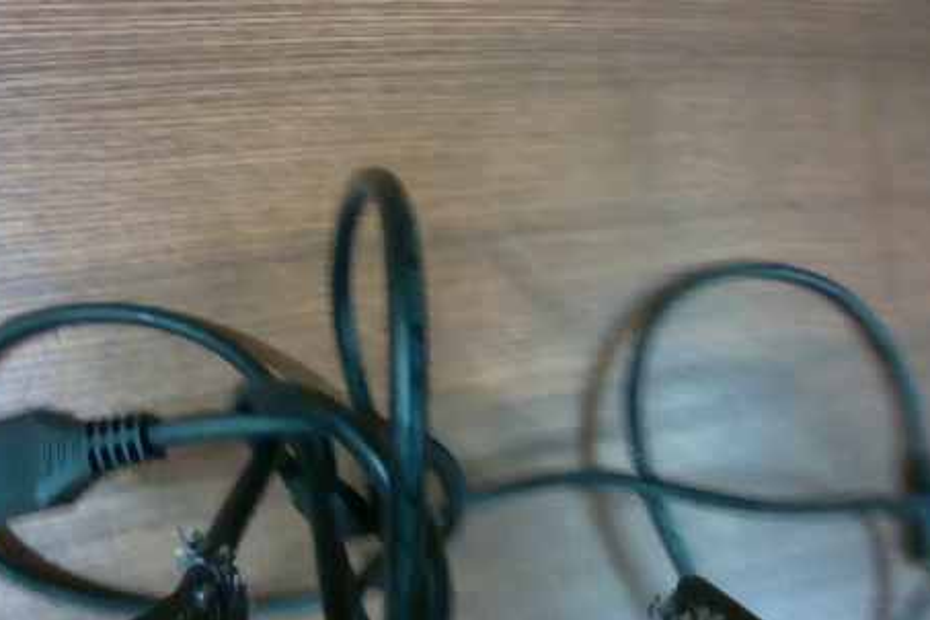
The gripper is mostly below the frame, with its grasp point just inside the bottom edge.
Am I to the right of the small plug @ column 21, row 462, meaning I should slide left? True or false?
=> true
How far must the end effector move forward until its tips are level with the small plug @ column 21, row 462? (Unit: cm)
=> 3.7 cm
